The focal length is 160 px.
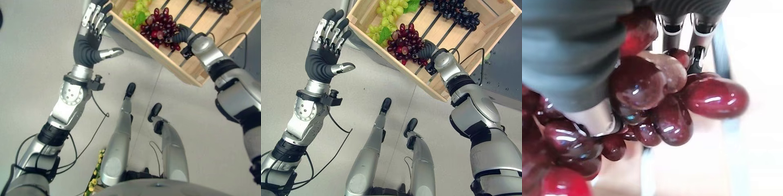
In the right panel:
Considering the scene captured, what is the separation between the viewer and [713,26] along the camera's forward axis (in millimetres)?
106

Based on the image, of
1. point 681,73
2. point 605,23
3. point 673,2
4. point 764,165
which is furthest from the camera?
point 764,165

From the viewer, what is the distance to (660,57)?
0.096 meters

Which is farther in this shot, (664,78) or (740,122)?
(740,122)

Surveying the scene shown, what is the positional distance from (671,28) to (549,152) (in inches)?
4.48

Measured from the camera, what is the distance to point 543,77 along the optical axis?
48 mm

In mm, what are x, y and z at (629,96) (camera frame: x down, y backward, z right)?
(-1, -72, -11)

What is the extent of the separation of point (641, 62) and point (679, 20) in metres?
0.052

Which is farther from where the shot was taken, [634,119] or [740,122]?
[740,122]

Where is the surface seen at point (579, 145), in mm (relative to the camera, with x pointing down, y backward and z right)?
(26, -86, -41)

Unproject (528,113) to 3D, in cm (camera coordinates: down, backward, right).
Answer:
(0.8, -8.3, -6.7)

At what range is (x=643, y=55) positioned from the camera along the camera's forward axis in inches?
3.60

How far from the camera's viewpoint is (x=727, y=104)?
0.328 feet

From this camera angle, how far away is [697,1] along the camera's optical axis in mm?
72

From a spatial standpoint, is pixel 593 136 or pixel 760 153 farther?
pixel 760 153

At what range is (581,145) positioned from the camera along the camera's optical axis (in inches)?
3.42

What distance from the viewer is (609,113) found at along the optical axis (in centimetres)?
7.9

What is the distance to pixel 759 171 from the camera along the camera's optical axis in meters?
0.141

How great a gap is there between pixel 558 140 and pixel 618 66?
0.052 m

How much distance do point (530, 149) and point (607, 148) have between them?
44mm

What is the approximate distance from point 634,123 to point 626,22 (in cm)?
5.3

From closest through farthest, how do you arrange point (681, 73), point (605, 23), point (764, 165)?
point (605, 23) < point (681, 73) < point (764, 165)
